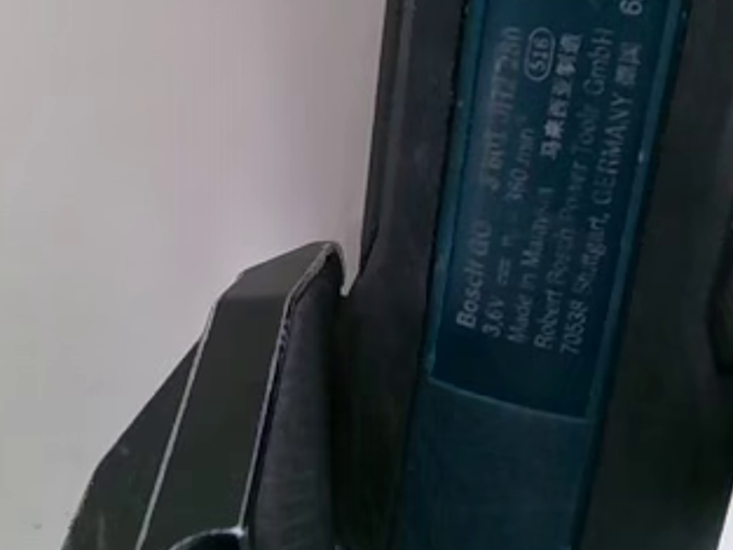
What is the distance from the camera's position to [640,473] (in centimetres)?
7.7

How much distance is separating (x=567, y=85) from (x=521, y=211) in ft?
0.034

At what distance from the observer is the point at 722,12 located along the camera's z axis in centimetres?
6.2

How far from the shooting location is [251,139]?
0.370 ft

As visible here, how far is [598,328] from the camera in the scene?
7.1 cm

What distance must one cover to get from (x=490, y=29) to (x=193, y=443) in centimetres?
3.7

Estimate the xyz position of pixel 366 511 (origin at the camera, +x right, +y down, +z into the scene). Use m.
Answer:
(0.000, 0.021, 0.084)

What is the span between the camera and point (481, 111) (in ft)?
0.223

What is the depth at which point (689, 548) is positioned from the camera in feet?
0.272

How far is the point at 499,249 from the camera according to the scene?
71mm

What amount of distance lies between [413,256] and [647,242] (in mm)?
19

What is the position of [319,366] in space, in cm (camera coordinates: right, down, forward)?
(-0.4, 0.8, 8.2)

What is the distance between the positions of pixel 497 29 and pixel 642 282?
0.073ft

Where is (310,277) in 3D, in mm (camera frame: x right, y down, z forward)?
(-5, 0, 82)

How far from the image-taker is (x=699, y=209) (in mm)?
67

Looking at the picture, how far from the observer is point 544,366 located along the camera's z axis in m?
0.073
